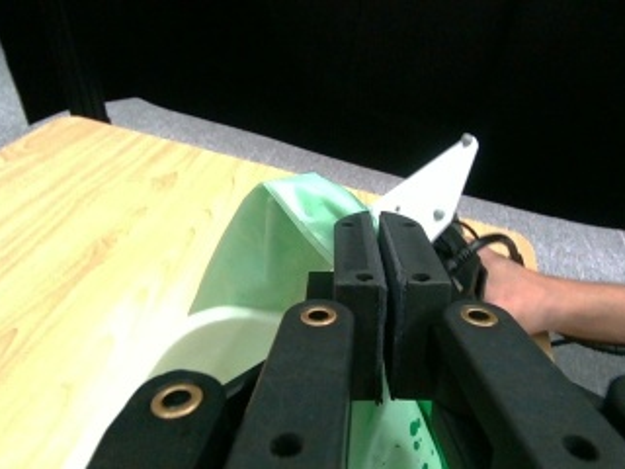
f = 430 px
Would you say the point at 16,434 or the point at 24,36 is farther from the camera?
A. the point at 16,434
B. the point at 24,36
B

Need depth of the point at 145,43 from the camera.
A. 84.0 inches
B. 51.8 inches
B

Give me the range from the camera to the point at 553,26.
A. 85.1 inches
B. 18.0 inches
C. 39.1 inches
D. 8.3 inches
C

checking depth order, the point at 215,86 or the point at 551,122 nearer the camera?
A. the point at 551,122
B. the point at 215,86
A

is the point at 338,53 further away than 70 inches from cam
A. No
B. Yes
A

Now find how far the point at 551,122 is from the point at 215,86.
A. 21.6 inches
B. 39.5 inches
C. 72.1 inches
B

